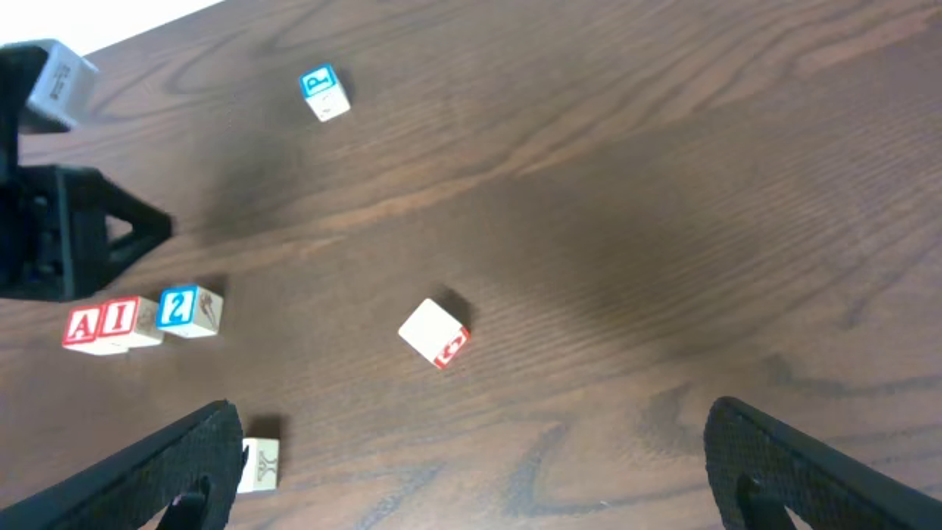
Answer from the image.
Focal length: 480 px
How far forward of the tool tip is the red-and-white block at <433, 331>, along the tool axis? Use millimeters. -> 183
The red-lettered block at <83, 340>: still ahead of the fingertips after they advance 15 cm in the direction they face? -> Yes
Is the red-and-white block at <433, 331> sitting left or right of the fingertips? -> left
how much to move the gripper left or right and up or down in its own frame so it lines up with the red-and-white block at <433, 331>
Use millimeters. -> 22 to the left, then 93 down
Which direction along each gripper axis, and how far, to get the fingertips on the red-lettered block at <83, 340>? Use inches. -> 11.0 to the left, then 4.8 down, then 8.5 forward
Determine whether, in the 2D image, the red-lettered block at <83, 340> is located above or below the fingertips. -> Above
